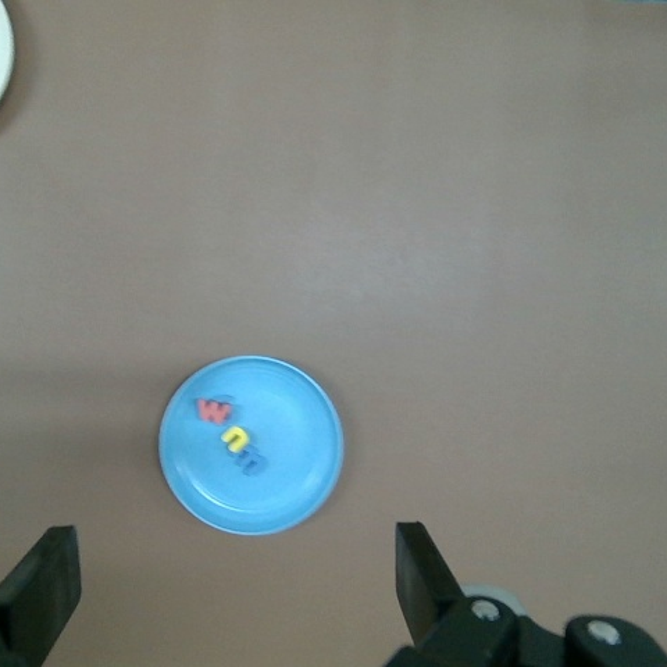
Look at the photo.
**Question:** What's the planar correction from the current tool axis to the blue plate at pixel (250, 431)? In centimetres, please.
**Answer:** Go 1.1 centimetres to the left and 9.7 centimetres down.

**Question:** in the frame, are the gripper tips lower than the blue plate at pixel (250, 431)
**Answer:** Yes.

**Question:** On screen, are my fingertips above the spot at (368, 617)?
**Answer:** Yes.

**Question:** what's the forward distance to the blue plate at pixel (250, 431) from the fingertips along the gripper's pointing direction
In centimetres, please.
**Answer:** It's 42.8 centimetres.

